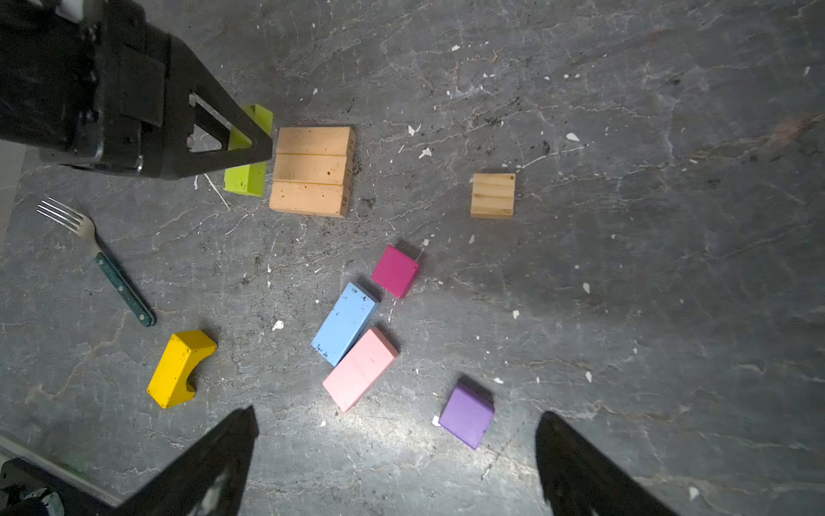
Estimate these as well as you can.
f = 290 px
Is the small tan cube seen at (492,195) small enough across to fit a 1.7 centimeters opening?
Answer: no
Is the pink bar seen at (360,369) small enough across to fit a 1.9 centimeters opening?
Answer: no
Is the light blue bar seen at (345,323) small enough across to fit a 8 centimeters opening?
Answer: yes
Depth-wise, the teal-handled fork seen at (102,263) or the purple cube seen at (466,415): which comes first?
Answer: purple cube
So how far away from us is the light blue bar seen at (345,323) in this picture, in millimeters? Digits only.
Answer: 234
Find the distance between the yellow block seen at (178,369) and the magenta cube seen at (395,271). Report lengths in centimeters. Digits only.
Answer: 21
